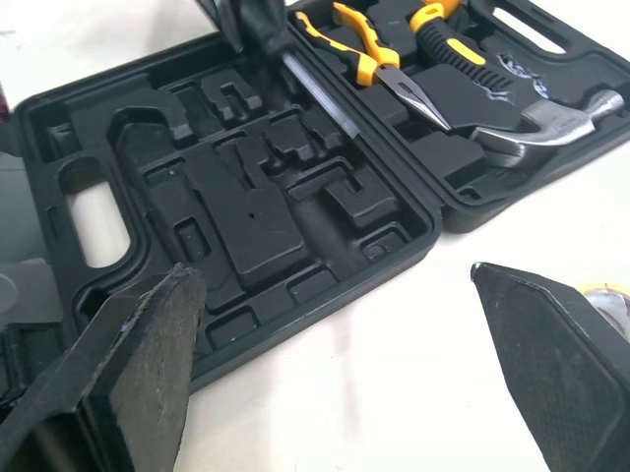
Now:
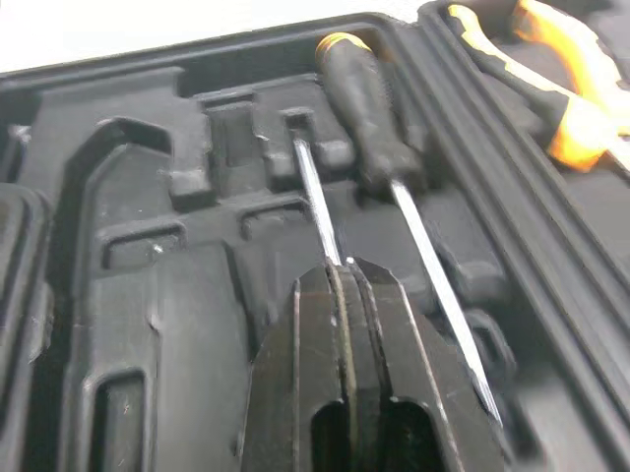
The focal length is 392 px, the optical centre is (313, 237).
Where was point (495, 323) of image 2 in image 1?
[342, 157]
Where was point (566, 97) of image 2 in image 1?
[358, 54]
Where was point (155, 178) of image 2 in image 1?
[155, 137]
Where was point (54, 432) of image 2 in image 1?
[165, 243]
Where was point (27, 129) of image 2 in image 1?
[60, 127]
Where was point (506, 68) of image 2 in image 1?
[328, 43]
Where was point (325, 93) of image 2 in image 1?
[238, 73]
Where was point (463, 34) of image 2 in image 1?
[305, 29]
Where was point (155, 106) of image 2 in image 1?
[142, 98]
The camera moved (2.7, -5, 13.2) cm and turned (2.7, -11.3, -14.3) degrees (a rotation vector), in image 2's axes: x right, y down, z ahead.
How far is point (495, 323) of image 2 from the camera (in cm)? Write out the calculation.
Same point in image 1: (342, 157)
Lens distortion: small
Without the rotation = (342, 157) rotated by (-2.7, 11.3, 14.3) degrees = (438, 193)
Shift in y = 193 - 323 = -130 px
Pixels from centre = 193 - 237 = -44 px
Depth = (focal length * move down - pixels from centre * move ahead) / shift = (392 * (-5) - (-44) * 13.2) / (-130) = (-1960 - (-580.8)) / (-130) = -1379.2 / (-130) = 10.6 cm
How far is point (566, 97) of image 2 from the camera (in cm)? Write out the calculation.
Same point in image 1: (358, 54)
Lens distortion: small
Without the rotation = (358, 54) rotated by (-2.7, 11.3, 14.3) degrees = (481, 94)
Shift in x = 481 - 566 = -85 px
Pixels from centre = 481 - 313 = 168 px
Depth = (focal length * move right - pixels from centre * move ahead) / shift = (392 * 2.7 - 168 * 13.2) / (-85) = (1058.4 - 2217.6) / (-85) = -1159.2 / (-85) = 13.6 cm
